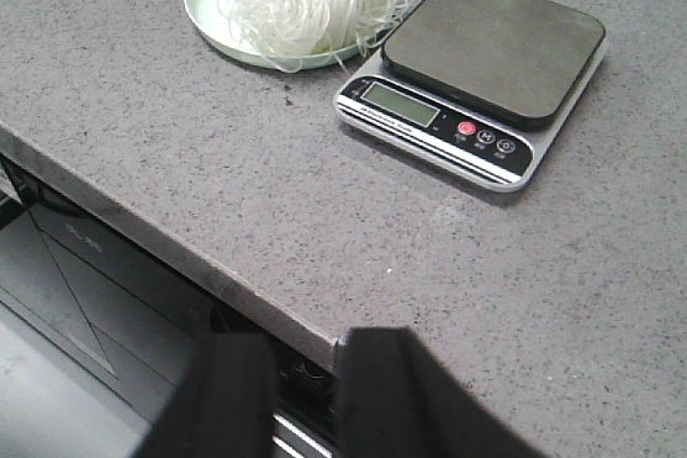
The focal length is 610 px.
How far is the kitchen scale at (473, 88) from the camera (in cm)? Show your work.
Actual size ≈ 14.0 cm
Opposite edges: (392, 32), (566, 116)
Size in pixels = √((566 - 392)² + (116 - 32)²) = 193 px
Depth = focal length · actual size / size in pixels = 610 · 14.0 / 193 = 44.2 cm
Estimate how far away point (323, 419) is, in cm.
44.3
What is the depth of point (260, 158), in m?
0.434
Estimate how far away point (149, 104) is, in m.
0.467
